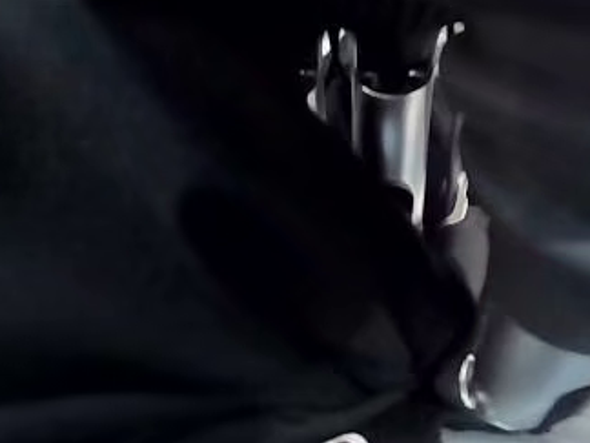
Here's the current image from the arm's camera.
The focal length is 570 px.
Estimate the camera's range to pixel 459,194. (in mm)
107
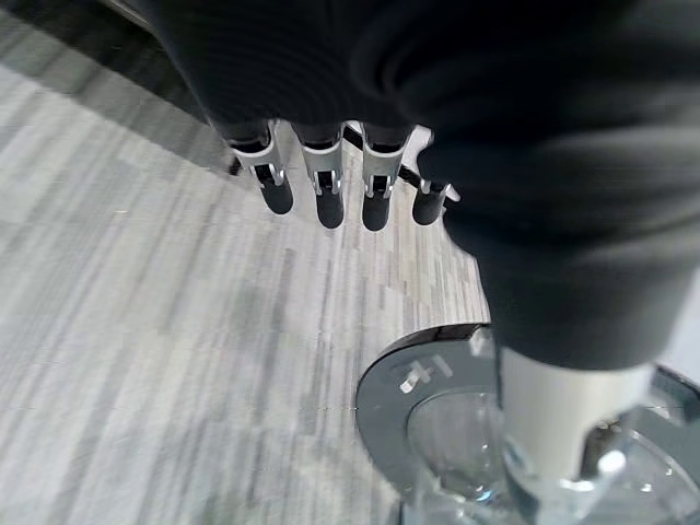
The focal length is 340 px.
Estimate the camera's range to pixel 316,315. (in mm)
783
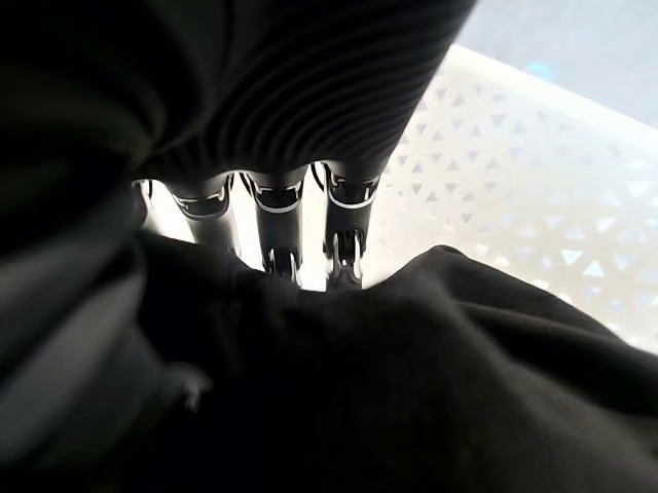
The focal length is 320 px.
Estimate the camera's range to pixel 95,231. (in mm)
63
